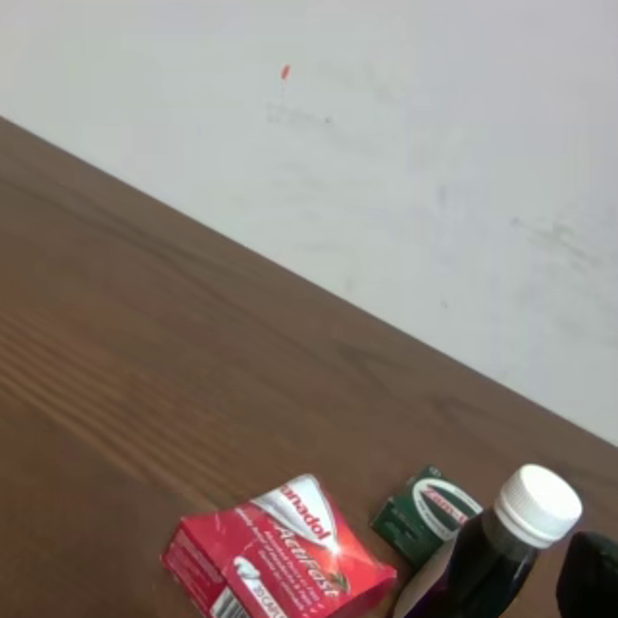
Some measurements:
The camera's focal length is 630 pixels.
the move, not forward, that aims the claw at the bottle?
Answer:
Right by 9.5 centimetres, then down by 14.2 centimetres.
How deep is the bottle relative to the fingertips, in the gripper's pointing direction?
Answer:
13.0 centimetres.
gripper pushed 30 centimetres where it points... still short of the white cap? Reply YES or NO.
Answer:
NO.
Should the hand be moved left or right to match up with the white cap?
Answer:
Right.
